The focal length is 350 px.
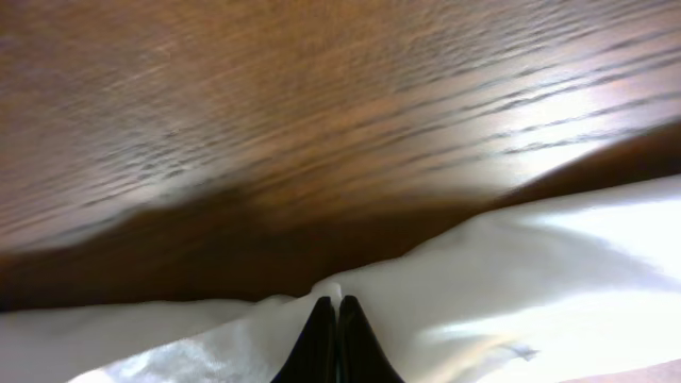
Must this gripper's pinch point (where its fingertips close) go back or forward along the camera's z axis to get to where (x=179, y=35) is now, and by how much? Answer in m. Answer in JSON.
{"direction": "back", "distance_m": 0.018}

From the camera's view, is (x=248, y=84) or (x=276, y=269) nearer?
(x=248, y=84)

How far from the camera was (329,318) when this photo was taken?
78 millimetres

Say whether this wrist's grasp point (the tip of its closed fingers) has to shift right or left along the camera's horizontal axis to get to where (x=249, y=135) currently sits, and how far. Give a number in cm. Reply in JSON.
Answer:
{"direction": "left", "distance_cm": 2.4}

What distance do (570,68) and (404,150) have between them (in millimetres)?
47

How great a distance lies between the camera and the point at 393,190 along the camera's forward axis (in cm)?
11.0

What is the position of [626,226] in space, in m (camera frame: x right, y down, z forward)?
(0.091, 0.011, 0.110)

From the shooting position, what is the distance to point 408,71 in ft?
0.283

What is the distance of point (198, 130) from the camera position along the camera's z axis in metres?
0.092

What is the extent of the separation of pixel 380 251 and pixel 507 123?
0.060 metres

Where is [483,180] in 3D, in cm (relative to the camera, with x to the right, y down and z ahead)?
(4.5, -0.4, 11.0)

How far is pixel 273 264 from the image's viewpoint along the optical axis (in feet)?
0.416

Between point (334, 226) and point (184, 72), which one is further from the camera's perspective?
point (334, 226)

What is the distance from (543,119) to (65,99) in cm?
12.6

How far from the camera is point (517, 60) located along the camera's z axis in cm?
8.6

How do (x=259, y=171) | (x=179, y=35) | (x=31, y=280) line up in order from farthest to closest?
(x=31, y=280) > (x=259, y=171) > (x=179, y=35)

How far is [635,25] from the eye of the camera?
0.083 metres

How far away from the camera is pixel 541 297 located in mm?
112

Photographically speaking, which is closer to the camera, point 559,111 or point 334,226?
point 559,111

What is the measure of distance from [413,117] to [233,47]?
0.049 meters

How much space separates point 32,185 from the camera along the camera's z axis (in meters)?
0.098

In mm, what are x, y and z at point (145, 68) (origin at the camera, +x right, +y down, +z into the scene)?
(-47, -29, 81)

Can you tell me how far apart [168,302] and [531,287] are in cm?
12.9

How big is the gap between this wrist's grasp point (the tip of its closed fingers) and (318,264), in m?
0.035

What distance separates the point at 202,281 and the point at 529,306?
0.379 ft

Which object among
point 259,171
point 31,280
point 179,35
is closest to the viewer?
point 179,35

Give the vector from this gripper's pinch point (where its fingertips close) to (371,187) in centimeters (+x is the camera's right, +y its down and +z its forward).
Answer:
(1.0, -3.5, 1.3)
